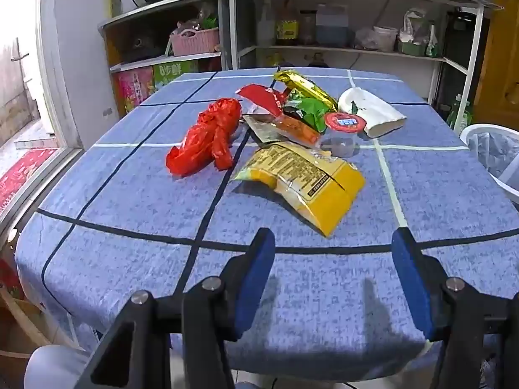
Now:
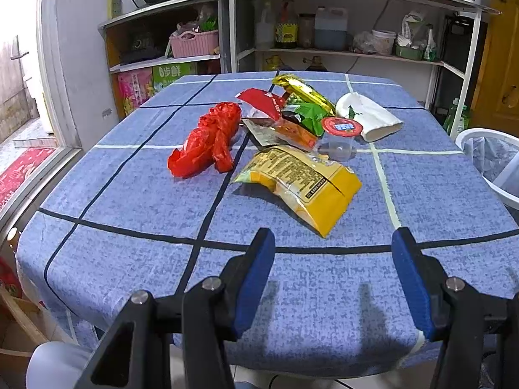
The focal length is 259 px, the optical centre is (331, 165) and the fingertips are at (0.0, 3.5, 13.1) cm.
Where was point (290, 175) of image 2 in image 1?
[291, 172]
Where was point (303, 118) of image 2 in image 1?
[305, 114]
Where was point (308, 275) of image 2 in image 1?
[310, 276]
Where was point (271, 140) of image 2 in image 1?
[272, 136]
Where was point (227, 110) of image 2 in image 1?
[226, 106]
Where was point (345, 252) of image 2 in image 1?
[349, 252]
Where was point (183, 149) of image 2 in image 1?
[181, 147]
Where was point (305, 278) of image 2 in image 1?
[307, 280]
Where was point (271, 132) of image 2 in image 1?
[272, 128]
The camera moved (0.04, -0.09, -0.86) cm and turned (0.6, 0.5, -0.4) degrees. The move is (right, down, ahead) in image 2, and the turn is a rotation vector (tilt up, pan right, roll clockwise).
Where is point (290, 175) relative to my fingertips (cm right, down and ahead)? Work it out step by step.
Same point in image 1: (291, 172)
Lens distortion: small
Without the rotation = (291, 172) rotated by (-0.6, -0.5, 0.4) degrees = (289, 174)
Disparity in x = 289 - 290 = -1 px, too small to triangulate
Depth ≈ 22.5 cm
Right of the camera = (x - centre x) * depth / focal length = (290 - 331) * 22.5 / 259 = -3.6 cm
Down from the camera = (y - centre y) * depth / focal length = (175 - 165) * 22.5 / 259 = 0.9 cm
From the fingertips = (right, down, depth) - fingertips = (-3.6, 0.9, 22.5) - (0.0, 3.5, 13.1) = (-3.6, -2.6, 9.4) cm
Between the fingers? no
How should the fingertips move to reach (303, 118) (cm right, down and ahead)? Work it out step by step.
Same point in image 1: (305, 114)
Lens distortion: small
Without the rotation = (305, 114) rotated by (-0.6, -0.5, 0.4) degrees = (303, 117)
Disparity in y = 117 - 118 = -1 px, too small to triangulate
Depth ≈ 34.4 cm
Right of the camera = (x - centre x) * depth / focal length = (303 - 331) * 34.4 / 259 = -3.7 cm
Down from the camera = (y - centre y) * depth / focal length = (118 - 165) * 34.4 / 259 = -6.2 cm
From the fingertips = (right, down, depth) - fingertips = (-3.7, -6.2, 34.4) - (0.0, 3.5, 13.1) = (-3.7, -9.7, 21.3) cm
Between the fingers? no
